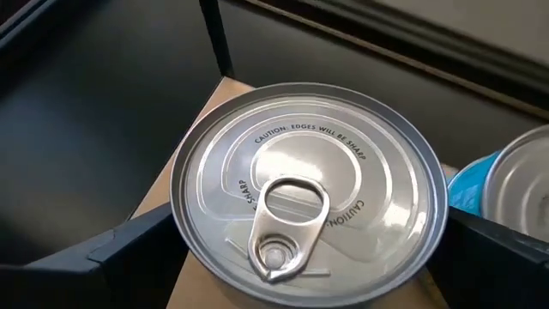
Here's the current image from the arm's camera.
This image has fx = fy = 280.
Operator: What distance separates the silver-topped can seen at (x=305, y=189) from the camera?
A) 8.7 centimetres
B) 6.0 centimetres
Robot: A)
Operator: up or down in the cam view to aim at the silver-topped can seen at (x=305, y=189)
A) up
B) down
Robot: A)
